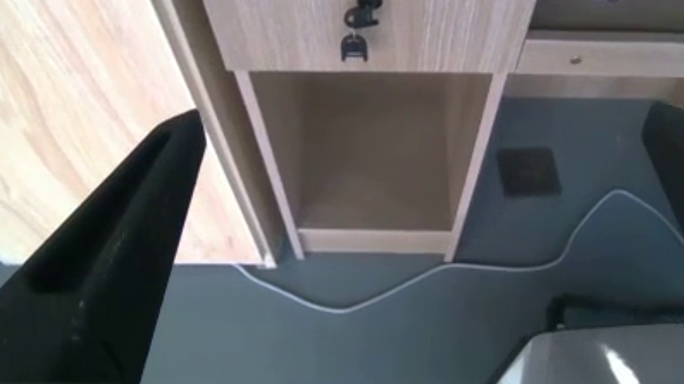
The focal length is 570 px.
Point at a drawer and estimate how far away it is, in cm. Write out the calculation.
Position in the image: (447, 33)
Opposite edges: (214, 31), (524, 33)
Span in pixels = √((524 − 214)² + (33 − 31)²) = 310 px
Actual span ≈ 28.4 cm
Distance from the camera = focal length × actual span ÷ span in pixels = 570 × 28.4 ÷ 310 = 52.2 cm
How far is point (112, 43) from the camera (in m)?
0.512
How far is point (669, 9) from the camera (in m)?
0.538
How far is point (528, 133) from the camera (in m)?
1.187
